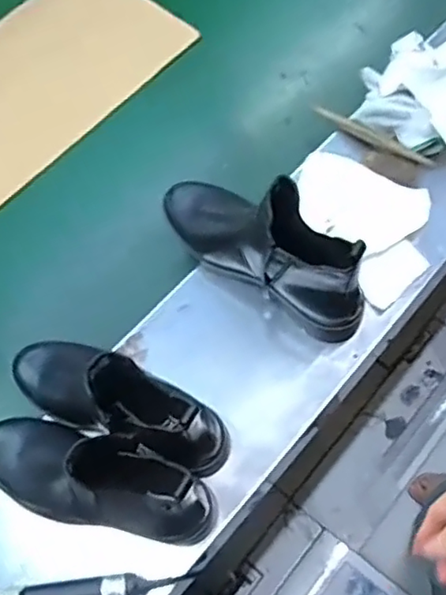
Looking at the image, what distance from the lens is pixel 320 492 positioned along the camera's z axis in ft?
4.473

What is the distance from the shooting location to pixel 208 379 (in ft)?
2.313

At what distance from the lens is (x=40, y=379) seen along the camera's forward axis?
2.097ft

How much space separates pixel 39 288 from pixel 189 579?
0.472 metres

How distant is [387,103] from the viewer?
800 mm

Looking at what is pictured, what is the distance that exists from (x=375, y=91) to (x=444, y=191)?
0.576ft

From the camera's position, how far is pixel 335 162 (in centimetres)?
77.9

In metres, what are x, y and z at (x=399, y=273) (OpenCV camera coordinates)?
(0.224, -0.029, 0.732)

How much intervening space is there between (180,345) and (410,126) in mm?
417

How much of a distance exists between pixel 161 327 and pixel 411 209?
33.6cm

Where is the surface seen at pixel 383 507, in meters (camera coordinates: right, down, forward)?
(0.380, 0.498, 1.331)

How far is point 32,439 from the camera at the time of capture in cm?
60.8

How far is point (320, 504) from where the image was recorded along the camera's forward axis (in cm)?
135.0

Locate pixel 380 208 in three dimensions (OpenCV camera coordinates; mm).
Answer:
(199, -109, 739)

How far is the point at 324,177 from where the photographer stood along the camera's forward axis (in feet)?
2.538

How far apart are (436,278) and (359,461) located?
783mm

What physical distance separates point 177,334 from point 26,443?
20.5 cm

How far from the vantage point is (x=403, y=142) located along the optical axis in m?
0.799
